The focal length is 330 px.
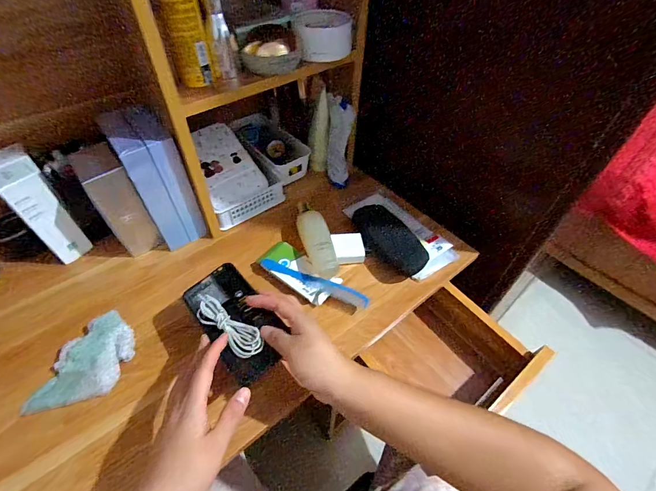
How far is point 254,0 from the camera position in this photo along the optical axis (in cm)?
44.4

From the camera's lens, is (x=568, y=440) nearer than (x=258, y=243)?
No

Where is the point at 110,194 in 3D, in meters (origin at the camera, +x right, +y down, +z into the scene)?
(-0.324, -0.077, 0.470)

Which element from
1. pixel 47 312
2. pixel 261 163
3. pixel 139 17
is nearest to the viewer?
pixel 139 17

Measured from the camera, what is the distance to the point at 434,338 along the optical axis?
62.1cm

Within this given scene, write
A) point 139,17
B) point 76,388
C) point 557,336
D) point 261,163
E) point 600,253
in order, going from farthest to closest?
point 557,336
point 600,253
point 261,163
point 76,388
point 139,17

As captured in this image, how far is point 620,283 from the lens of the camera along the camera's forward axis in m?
1.14

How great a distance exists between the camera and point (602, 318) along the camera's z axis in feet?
4.07

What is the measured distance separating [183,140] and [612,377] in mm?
1642

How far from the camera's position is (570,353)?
138.3 centimetres

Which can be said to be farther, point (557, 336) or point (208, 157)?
point (557, 336)

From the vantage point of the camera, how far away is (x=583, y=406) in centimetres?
137.6

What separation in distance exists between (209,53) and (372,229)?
0.36 meters

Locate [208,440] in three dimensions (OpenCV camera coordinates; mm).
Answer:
(-111, 179, 306)

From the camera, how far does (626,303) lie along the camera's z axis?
1.15 metres

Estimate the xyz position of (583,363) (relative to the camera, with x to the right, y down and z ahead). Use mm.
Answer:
(990, 456, 1354)

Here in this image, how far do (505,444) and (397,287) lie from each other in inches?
9.39

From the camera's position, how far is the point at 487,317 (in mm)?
561

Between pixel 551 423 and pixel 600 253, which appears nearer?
pixel 600 253

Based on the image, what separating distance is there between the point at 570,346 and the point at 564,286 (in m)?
0.26

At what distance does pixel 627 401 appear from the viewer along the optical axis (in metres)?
1.28

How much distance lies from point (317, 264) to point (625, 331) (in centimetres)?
128.8

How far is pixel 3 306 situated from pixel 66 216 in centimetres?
16.5
